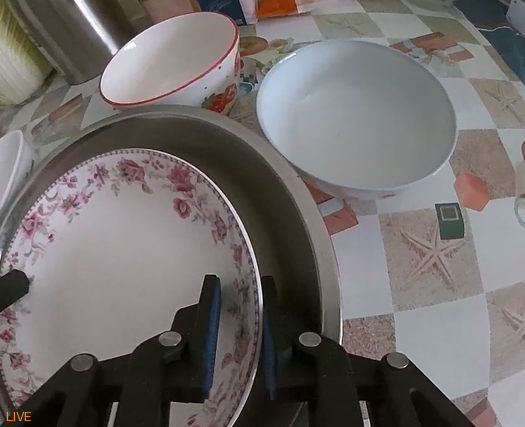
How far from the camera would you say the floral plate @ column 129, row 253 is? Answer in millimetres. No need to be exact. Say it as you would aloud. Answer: one hundred fifty millimetres
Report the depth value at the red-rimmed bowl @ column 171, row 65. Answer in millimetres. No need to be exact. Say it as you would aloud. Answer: two hundred twenty-six millimetres
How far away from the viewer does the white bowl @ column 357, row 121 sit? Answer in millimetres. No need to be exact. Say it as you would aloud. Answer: one hundred seventy-three millimetres
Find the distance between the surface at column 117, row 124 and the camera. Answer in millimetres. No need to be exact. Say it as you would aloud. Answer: one hundred sixty millimetres
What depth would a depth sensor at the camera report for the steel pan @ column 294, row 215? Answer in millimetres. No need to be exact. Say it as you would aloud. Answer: one hundred fifteen millimetres
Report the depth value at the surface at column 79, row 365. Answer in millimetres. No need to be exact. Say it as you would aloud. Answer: fifty-seven millimetres
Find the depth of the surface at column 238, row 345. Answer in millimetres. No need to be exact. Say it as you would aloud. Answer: one hundred nine millimetres
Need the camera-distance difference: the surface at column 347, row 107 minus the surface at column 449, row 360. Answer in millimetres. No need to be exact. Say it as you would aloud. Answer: forty-eight millimetres
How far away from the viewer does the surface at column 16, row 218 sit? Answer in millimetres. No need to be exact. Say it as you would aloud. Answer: one hundred fifty-one millimetres
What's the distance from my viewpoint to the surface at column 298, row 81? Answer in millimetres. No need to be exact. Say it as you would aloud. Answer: one hundred seventy millimetres
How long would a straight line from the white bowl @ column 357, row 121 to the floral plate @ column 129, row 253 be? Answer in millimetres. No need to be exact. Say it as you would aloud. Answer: one hundred sixty-one millimetres
